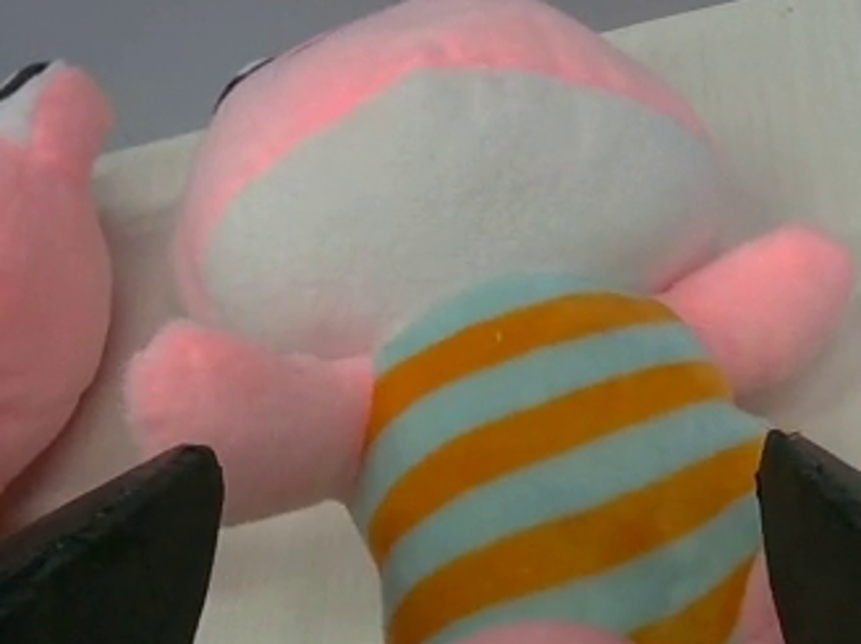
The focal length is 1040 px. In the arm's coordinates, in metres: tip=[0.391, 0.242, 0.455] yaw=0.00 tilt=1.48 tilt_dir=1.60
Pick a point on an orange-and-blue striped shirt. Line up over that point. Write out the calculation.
Orange-and-blue striped shirt: at (561, 456)
Going straight down, the gripper lands at: (506, 486)
Error right in the image ≈ 0.008 m
Error up in the image ≈ 0.005 m
Image right, in the arm's axes = (cos(yaw), sin(yaw)) = (cos(0.00), sin(0.00)) = (1.000, 0.000)
Image up, in the arm's axes = (-sin(yaw), cos(yaw)) = (0.000, 1.000)
Move = error right × image right + error up × image up = 0.008 × (1.000, 0.000) + 0.005 × (0.000, 1.000) = (0.008, 0.005) m
Target = tip + move = (0.391, 0.242) + (0.008, 0.005) = (0.399, 0.247) m
Length of the move = √(0.008² + 0.005²) = 0.009 m
Already lined up (within 0.02 m)? 0.009 < 0.02, so yes
